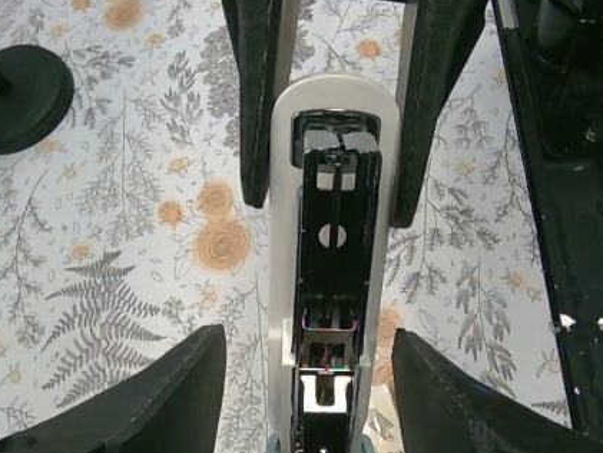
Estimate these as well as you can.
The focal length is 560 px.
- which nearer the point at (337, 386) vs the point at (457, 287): the point at (337, 386)
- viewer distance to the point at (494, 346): 14.6 in
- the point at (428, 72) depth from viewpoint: 4.8 in
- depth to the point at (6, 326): 17.5 in
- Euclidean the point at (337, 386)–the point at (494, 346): 10.9 in
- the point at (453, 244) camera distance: 16.1 in
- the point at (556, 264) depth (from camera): 15.4 in
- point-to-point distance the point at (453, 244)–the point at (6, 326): 13.9 in
